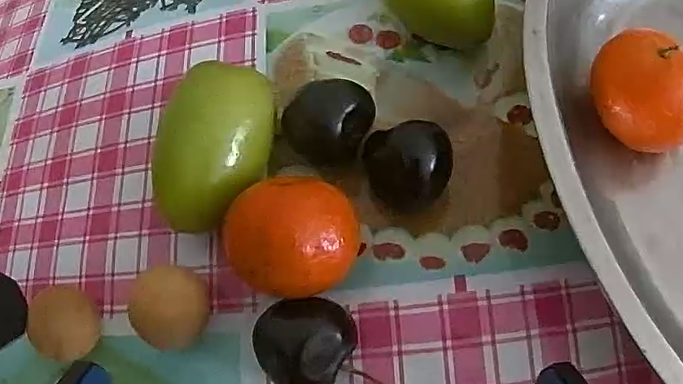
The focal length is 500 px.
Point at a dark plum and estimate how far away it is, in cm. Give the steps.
Location: (328, 120)
Edges: (307, 160), (346, 79)
Size in the image = sqrt((346 - 307)^2 + (160 - 79)^2) = 90 px
True size: about 2.8 cm
Depth = focal length * true size / size in the image = 500 * 2.8 / 90 = 15.6 cm
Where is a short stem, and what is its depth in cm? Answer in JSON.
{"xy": [351, 370], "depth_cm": 13.8}
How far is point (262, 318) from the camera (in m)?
0.134
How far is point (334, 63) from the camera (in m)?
0.177
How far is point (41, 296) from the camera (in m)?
0.147
